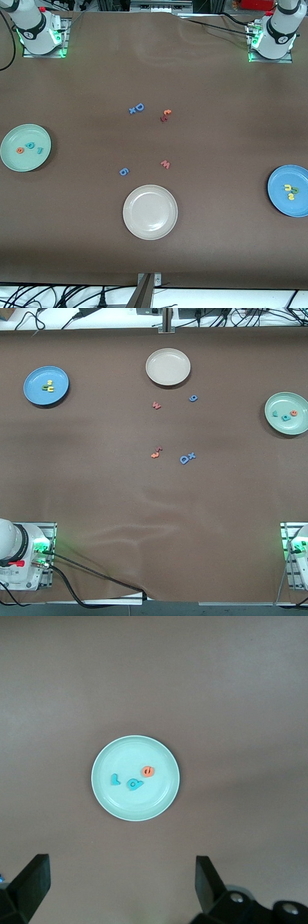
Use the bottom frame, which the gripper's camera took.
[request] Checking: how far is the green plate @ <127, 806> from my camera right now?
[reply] 59.1 centimetres.
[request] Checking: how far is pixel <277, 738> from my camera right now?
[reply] 58.7 centimetres.
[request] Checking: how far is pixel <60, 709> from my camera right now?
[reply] 54.4 centimetres.
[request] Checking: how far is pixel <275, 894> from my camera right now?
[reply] 66.5 centimetres.
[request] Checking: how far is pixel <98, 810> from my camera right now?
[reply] 59.4 centimetres.
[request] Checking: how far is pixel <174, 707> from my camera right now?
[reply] 55.9 centimetres.
